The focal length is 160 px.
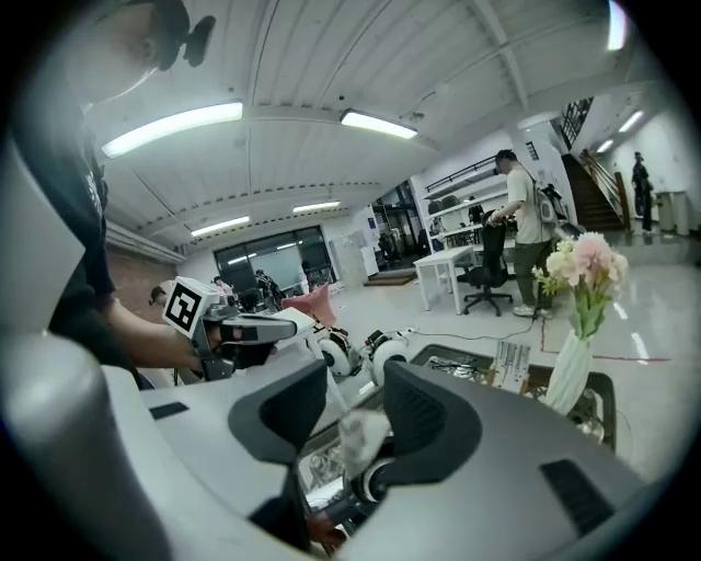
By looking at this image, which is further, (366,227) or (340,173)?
(366,227)

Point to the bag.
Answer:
(358, 436)

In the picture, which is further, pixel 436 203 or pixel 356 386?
pixel 436 203

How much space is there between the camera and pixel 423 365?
516mm

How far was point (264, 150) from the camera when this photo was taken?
69.12 inches

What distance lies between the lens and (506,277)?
140.2cm

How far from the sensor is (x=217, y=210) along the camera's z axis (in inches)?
95.53

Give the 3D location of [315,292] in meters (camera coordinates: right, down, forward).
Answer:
(-0.472, 0.125, 1.987)

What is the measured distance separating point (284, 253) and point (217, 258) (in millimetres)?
2046

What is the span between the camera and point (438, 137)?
2372mm

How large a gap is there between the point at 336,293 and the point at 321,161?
386.0 centimetres

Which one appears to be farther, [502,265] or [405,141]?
[405,141]

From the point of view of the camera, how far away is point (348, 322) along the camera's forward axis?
281.6cm

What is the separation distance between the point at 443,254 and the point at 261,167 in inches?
118.67

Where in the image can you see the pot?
(369,482)

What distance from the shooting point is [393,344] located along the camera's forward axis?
1.092 metres

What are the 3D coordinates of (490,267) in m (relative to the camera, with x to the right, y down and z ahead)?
(1.416, -0.146, 1.452)

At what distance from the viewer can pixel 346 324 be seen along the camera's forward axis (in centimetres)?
275.7

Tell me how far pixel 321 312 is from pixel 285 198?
100.78 inches
